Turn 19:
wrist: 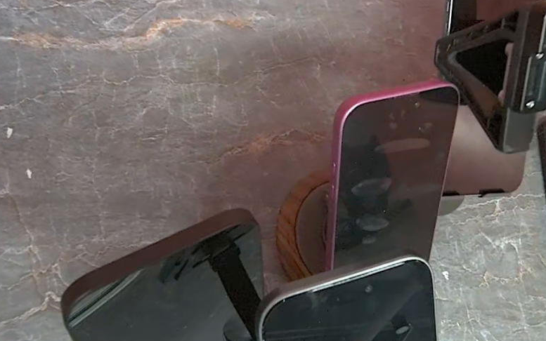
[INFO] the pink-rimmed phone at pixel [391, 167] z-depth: 23.7cm
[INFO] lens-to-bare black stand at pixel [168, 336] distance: 20.2cm
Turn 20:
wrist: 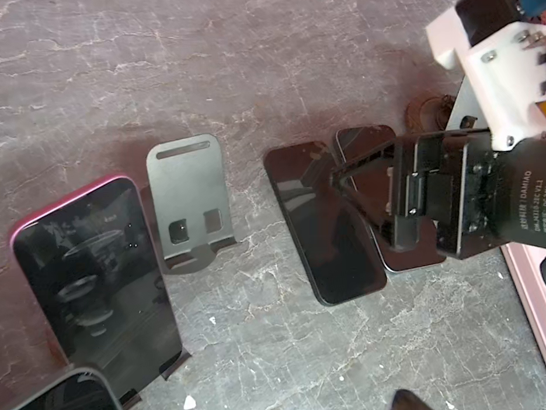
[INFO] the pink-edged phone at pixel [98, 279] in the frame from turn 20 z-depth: 20.8cm
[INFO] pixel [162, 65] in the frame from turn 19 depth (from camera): 35.5cm
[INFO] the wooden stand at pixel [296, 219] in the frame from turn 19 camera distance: 32.6cm
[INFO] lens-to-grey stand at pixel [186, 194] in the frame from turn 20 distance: 27.7cm
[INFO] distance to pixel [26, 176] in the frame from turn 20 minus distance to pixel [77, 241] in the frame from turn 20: 11.8cm
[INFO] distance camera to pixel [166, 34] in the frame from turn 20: 42.5cm
